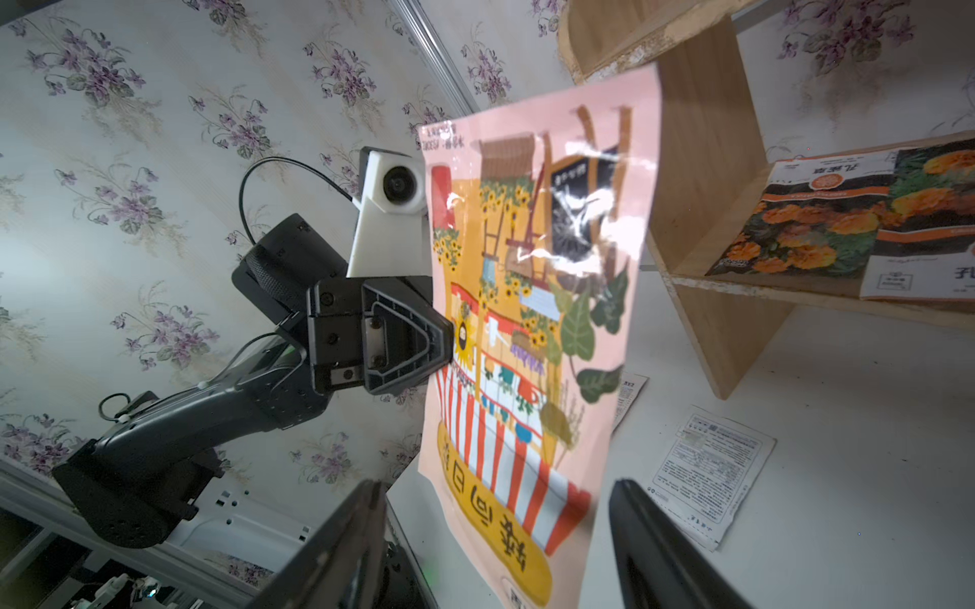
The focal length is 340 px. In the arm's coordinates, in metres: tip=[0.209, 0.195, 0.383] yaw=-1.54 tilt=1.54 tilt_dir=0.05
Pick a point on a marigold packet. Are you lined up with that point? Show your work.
Marigold packet: at (540, 170)
Spot straight below the gripper: (549, 552)
Error right in the picture ≈ 0.052 m (measured in the arm's xy plane; from this camera angle, the point appears left of the landing spot)
Error up in the picture ≈ 0.042 m
Picture right, in the arm's axes = (cos(yaw), sin(yaw)) = (cos(-1.54), sin(-1.54)) = (0.031, -1.000)
Picture up, in the arm's axes = (-sin(yaw), cos(yaw)) = (1.000, 0.031)
Move = error right · picture right + error up · picture up = 0.052 · (0.031, -1.000) + 0.042 · (1.000, 0.031) = (0.044, -0.051) m
Target = tip + move = (0.209, 0.195) + (0.044, -0.051) = (0.253, 0.144) m
Length of the move = √(0.044² + (-0.051)²) = 0.067 m
Lined up (within 0.02 m)? 0.067 ≥ 0.02, so no
